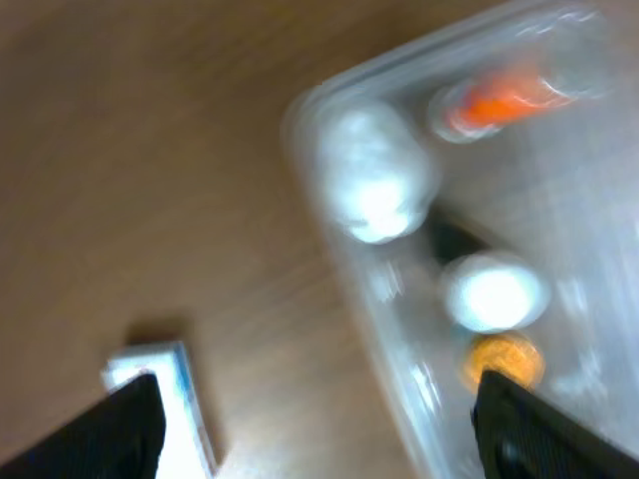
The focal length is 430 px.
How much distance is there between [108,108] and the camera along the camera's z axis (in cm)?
30.2

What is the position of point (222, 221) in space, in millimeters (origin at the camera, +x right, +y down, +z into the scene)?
(-69, -13, 310)

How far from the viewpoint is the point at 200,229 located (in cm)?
31.3

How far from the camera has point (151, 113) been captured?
0.30 m

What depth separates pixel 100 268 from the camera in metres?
0.33

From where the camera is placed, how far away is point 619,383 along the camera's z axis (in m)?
0.30

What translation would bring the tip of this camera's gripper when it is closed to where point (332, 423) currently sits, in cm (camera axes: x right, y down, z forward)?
(1.0, 10.9, 23.9)

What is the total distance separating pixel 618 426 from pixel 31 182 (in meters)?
0.47

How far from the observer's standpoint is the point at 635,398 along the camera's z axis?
0.30 metres

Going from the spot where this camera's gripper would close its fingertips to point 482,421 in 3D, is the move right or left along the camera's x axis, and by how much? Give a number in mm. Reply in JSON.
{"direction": "right", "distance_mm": 35}

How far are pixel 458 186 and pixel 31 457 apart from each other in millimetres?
269

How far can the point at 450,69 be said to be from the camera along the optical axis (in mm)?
270

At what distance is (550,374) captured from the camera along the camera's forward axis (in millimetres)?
305

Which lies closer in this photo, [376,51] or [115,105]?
[376,51]

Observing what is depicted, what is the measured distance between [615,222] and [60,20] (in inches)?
15.52

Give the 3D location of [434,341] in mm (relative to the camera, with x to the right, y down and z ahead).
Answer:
(83, 73, 310)

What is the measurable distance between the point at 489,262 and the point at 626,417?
22.7 cm

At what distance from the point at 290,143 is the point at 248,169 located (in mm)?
35

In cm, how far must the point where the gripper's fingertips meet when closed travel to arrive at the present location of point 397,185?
10.8

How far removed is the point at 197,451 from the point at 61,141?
0.824 ft

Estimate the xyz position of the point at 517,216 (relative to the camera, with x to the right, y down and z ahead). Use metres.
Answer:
(0.131, -0.015, 0.284)

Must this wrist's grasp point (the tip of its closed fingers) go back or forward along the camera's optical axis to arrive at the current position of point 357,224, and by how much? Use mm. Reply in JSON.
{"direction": "forward", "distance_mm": 107}

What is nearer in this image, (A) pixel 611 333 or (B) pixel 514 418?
(B) pixel 514 418

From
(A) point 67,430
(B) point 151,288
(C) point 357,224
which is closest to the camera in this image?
(A) point 67,430

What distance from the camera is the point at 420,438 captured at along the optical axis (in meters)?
0.33

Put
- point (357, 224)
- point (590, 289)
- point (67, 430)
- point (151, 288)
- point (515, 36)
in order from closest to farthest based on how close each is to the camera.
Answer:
point (67, 430) → point (357, 224) → point (515, 36) → point (590, 289) → point (151, 288)
